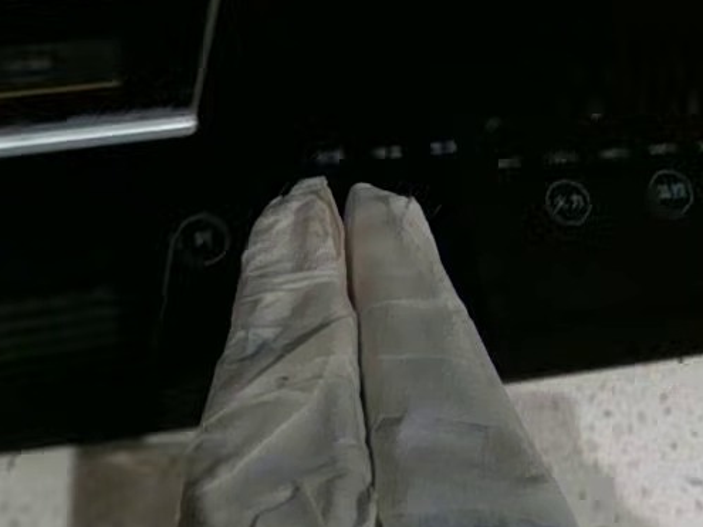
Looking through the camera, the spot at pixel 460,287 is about 22.0 centimeters away.
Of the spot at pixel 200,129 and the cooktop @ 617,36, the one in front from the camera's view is the spot at pixel 200,129.
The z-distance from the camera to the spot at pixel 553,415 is 22.0 centimeters.
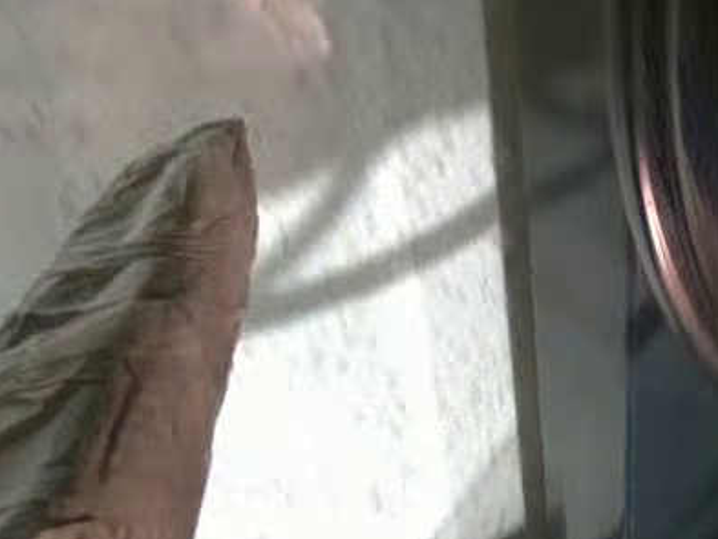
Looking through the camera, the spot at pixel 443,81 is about 20.5 centimeters away.
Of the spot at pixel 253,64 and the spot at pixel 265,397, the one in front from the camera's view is the spot at pixel 253,64.
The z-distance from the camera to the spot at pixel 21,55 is 17.4 centimeters.
